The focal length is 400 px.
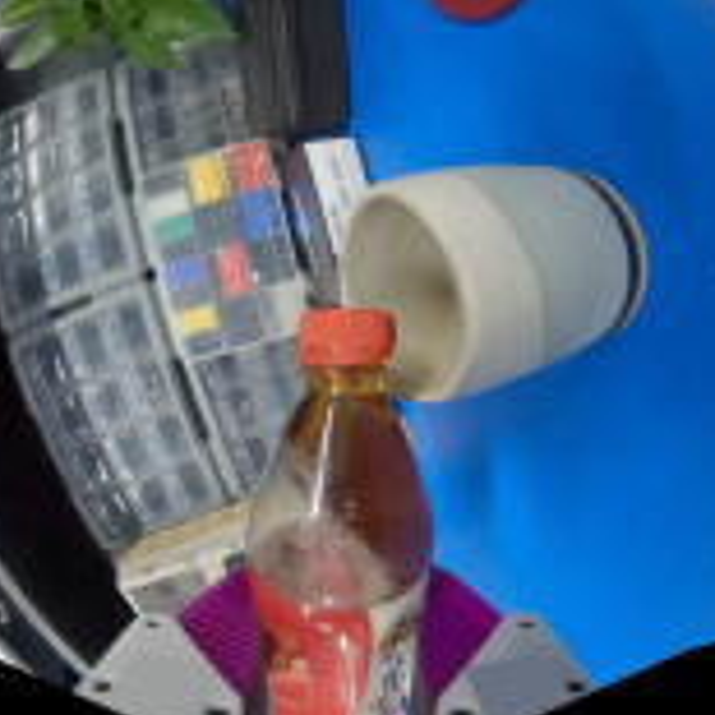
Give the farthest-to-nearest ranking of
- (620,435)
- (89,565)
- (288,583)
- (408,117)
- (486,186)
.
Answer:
(89,565) > (408,117) > (620,435) > (486,186) > (288,583)

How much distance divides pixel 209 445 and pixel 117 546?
179 mm

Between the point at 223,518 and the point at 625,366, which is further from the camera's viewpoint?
the point at 223,518

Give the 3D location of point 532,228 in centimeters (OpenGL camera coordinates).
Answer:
(5.4, 4.1, -11.2)

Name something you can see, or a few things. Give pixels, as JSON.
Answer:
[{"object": "blue desk", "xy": [694, 486]}]

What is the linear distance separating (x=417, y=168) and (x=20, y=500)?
509 mm

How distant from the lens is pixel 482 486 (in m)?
0.315

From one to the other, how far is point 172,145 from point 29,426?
407 mm

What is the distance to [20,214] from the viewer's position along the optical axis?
28.9cm

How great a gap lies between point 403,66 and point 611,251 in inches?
7.79

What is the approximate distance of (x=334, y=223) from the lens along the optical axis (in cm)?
30.6

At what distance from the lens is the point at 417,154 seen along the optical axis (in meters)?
0.256

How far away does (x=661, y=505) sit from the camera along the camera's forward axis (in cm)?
15.0

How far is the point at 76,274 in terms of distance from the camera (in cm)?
33.0

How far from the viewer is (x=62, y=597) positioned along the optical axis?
292 millimetres

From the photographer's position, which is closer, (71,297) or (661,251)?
(661,251)

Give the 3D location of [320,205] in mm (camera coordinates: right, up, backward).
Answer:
(-28, 121, -302)

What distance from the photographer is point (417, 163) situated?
26.1cm
